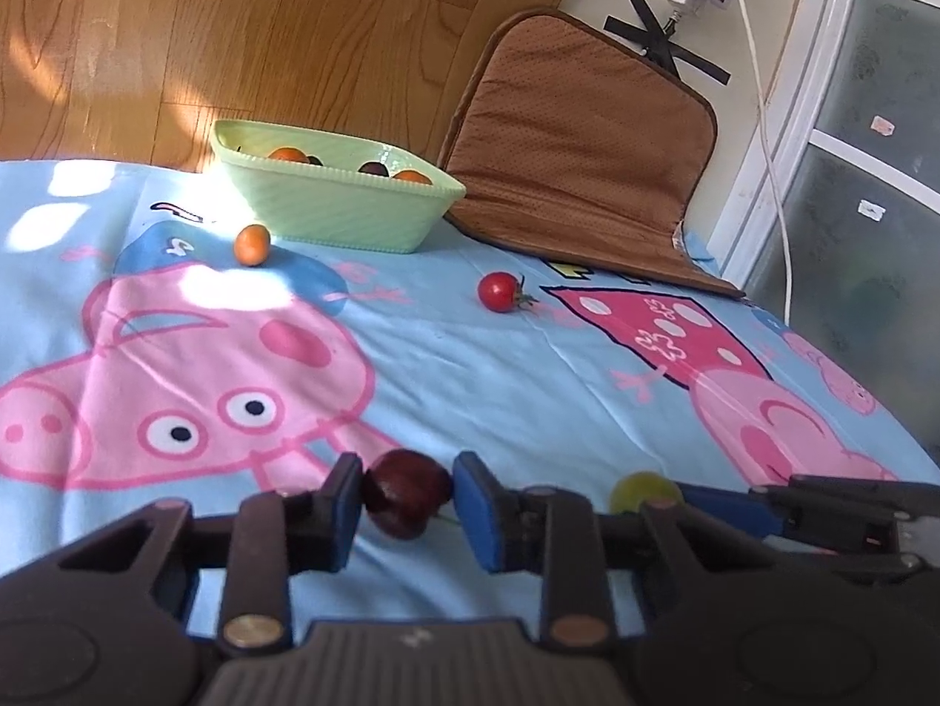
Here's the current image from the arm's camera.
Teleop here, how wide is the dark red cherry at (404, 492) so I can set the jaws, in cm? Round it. 2
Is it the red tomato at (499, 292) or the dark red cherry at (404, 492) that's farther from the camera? red tomato
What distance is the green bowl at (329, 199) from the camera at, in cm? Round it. 33
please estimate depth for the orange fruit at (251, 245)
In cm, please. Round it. 29
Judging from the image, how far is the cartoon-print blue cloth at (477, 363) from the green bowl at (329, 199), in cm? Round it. 14
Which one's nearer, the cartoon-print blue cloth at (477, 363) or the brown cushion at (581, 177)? cartoon-print blue cloth
